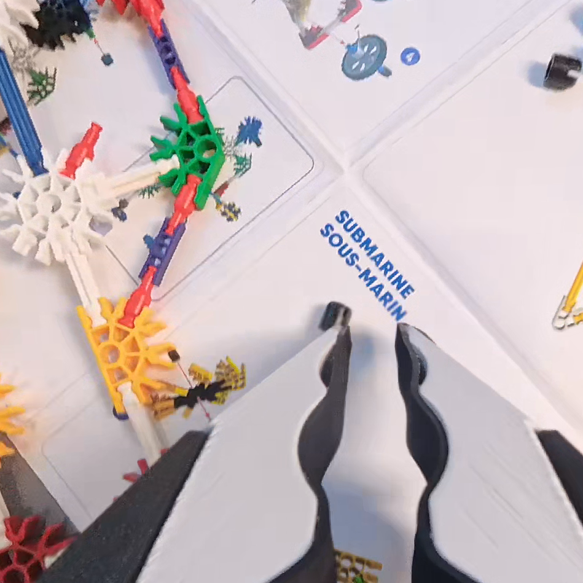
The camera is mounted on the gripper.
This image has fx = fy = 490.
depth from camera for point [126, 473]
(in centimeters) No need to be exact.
17
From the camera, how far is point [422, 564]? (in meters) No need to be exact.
0.06
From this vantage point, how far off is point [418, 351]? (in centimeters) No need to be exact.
12
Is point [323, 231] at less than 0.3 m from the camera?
yes
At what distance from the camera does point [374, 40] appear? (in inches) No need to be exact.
8
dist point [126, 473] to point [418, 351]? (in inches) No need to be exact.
4
